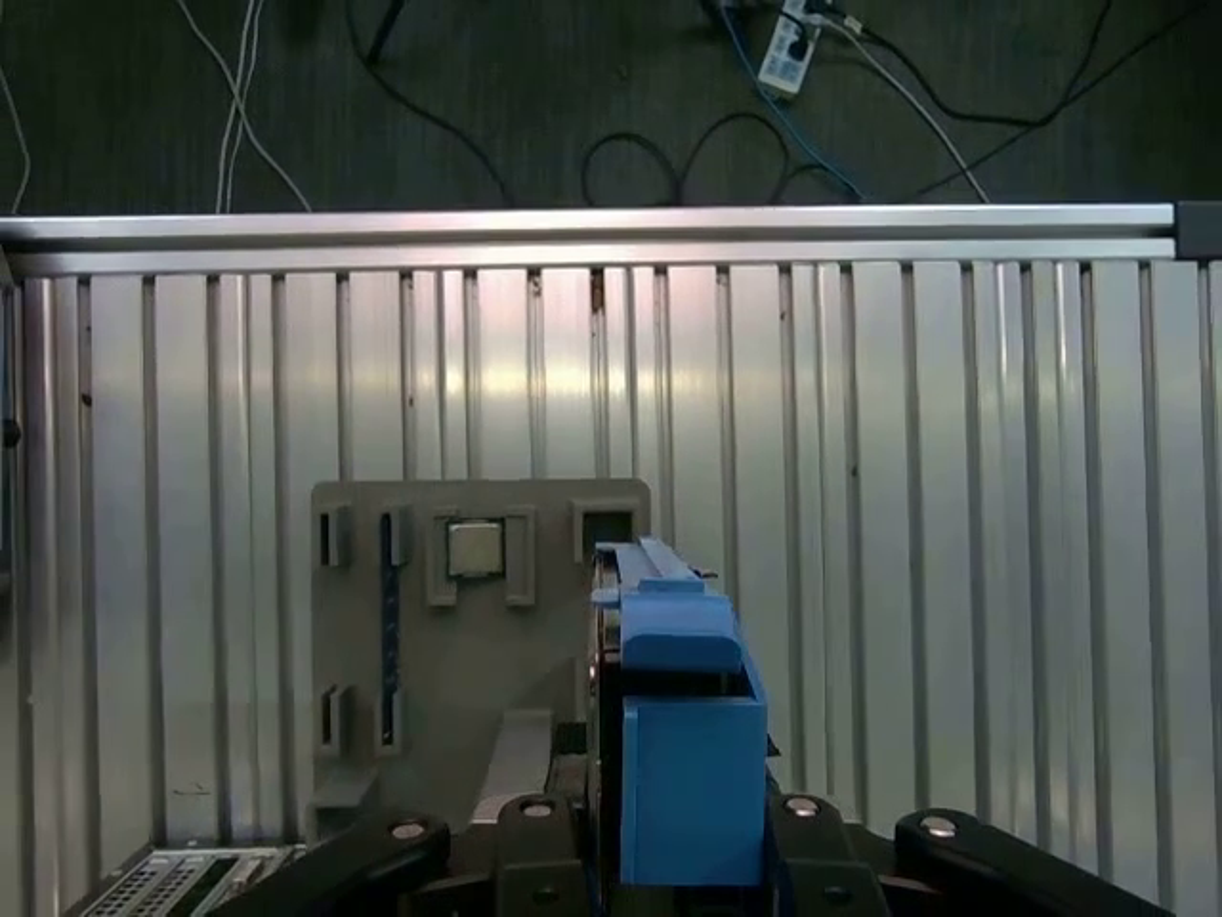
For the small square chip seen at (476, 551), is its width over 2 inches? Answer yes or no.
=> no
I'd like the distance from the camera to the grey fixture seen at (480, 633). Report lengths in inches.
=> 18.3 inches
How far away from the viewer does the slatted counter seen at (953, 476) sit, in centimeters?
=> 48.7 centimeters
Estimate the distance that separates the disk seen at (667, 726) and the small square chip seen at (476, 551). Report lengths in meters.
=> 0.361 meters
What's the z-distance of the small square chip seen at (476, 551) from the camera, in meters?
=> 0.458 meters
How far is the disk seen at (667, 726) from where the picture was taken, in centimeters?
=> 10.7 centimeters
